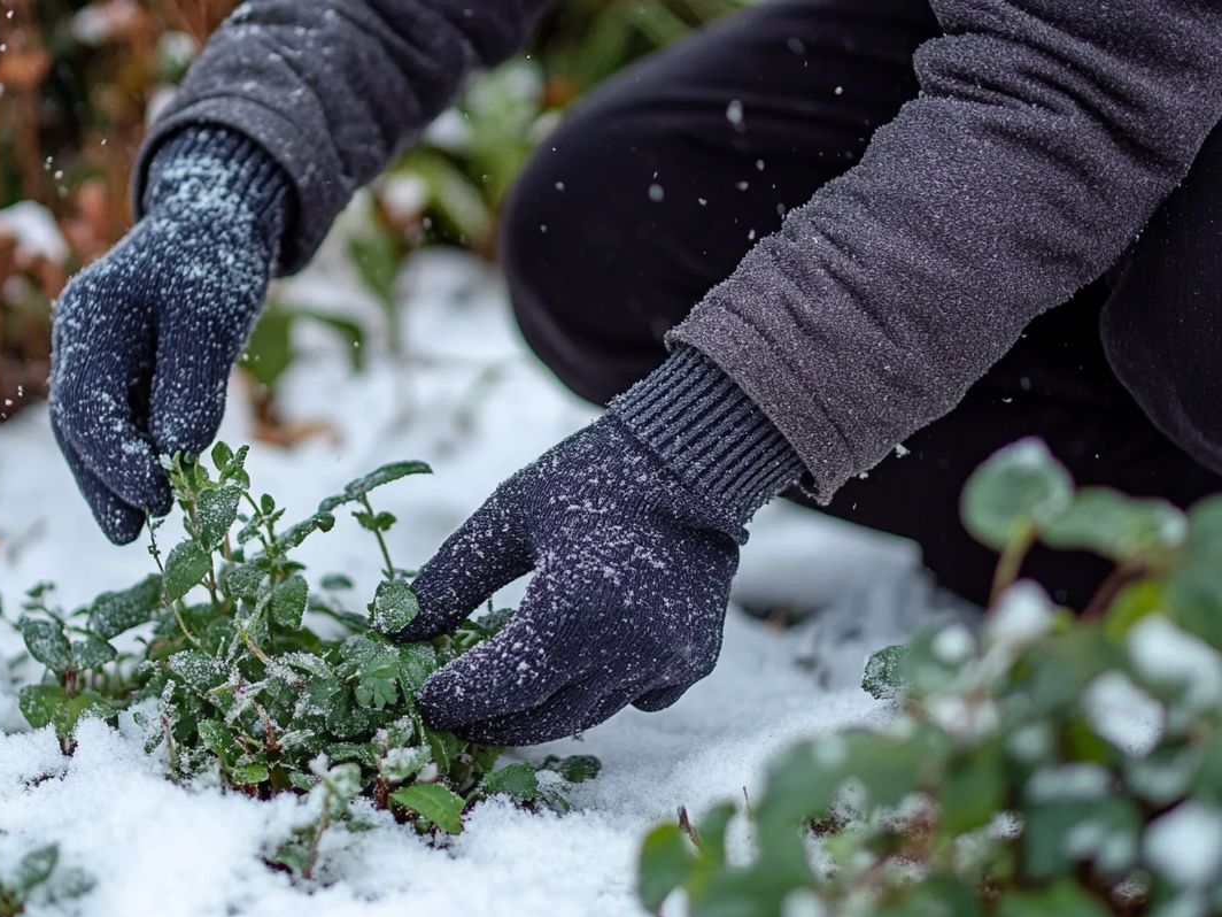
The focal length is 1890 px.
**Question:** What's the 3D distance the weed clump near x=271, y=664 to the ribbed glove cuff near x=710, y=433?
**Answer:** 22.0 cm

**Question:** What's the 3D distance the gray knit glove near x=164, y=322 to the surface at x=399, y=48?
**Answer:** 22.6 cm

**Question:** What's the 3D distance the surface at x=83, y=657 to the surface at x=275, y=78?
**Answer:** 33.5 cm

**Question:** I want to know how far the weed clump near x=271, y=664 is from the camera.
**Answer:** 83.9 cm

